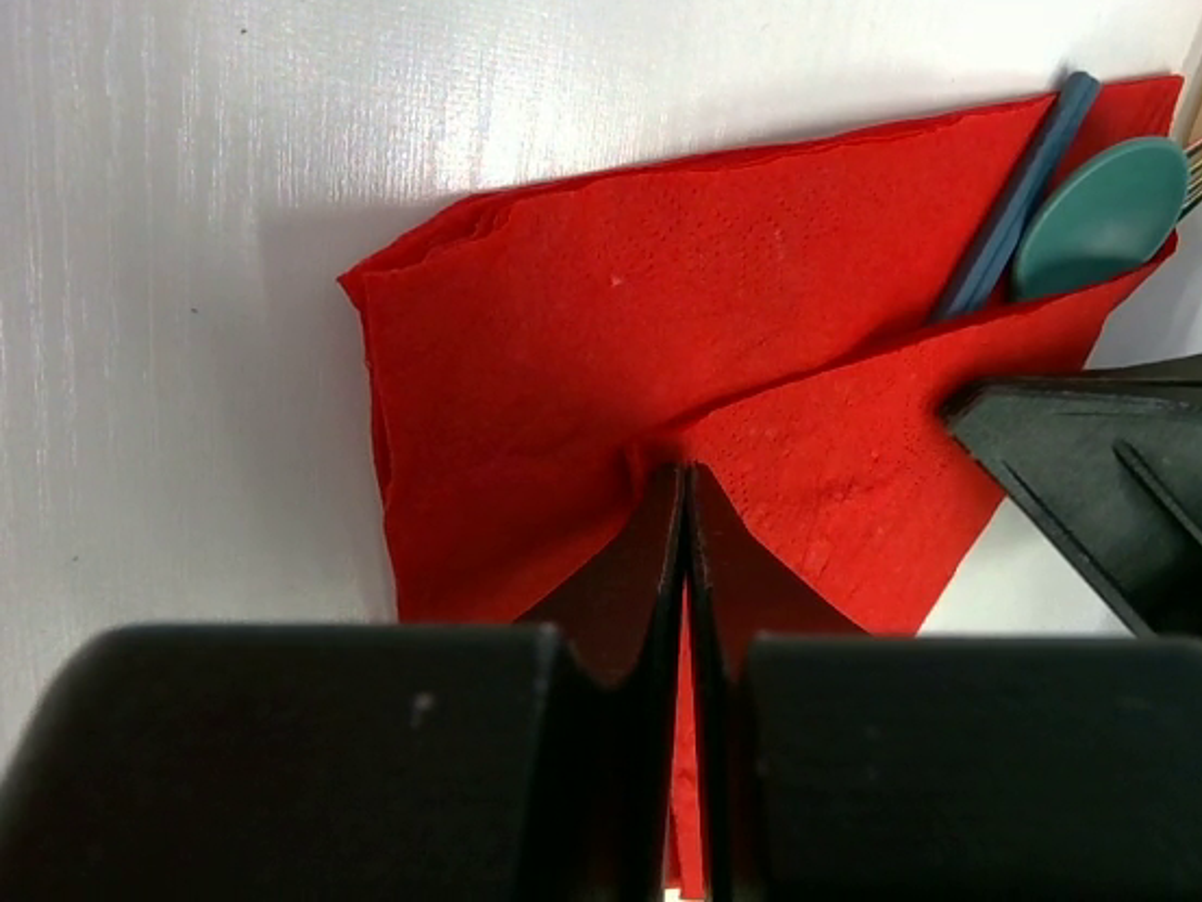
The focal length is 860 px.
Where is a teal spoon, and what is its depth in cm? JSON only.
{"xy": [1109, 218], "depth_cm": 18.5}
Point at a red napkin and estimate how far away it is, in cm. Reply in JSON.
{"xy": [548, 324], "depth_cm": 12.3}
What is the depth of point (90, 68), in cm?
8.5
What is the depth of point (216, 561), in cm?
11.0
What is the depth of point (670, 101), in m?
0.125
